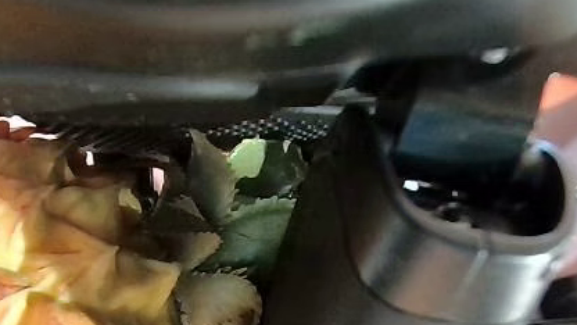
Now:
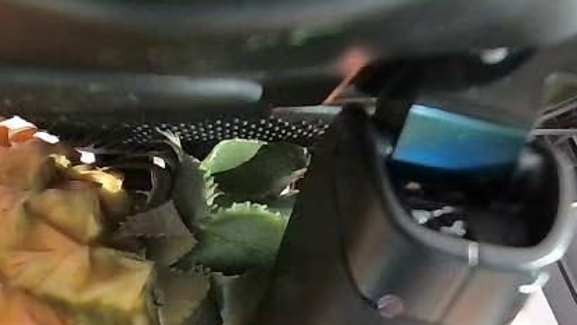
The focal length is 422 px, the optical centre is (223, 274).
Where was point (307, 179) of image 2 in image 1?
on the gripper
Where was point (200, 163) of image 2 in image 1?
moved
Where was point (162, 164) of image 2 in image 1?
moved
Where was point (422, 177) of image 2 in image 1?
on the gripper
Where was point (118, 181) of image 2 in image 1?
moved
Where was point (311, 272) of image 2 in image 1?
on the gripper
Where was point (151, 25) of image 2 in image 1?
on the gripper
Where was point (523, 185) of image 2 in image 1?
on the gripper
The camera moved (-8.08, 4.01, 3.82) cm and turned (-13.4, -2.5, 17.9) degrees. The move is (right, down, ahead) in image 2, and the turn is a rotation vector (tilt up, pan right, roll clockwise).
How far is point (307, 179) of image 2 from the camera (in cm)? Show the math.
Match in image 1: it moves with the camera, so can't triangulate
Depth by eye ~ 6.5 cm
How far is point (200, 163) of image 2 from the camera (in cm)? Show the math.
Match in image 1: it moved, so can't triangulate
Depth by eye ~ 7.8 cm
